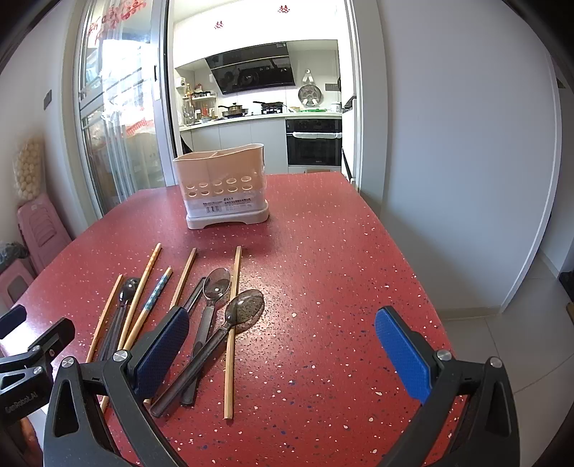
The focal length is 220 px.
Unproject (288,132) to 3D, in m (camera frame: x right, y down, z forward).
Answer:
(0.061, -1.029, 1.815)

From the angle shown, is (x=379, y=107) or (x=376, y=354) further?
(x=379, y=107)

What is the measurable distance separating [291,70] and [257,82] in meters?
0.399

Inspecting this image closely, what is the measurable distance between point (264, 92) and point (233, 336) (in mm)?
2571

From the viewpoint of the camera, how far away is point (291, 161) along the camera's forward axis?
1.968 meters

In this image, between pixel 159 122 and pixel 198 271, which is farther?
pixel 159 122

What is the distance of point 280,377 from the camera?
0.484 feet

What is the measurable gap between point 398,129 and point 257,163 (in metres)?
0.366

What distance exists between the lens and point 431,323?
0.161 meters

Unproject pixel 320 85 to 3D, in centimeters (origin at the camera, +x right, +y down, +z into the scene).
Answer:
(41.2, -170.6, 188.1)

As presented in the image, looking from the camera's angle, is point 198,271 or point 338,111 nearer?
point 198,271

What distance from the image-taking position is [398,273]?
8.86 inches

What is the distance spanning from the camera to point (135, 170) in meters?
0.812

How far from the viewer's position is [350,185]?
0.489 metres

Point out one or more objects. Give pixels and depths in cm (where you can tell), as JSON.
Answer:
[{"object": "red speckled table", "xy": [340, 269], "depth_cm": 24.2}, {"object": "beige utensil holder", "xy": [220, 186], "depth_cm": 33.8}, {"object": "tiled floor", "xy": [534, 344]}]

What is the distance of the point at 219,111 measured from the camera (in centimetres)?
215.0

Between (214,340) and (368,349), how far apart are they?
0.432ft

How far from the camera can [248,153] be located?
32.2 centimetres
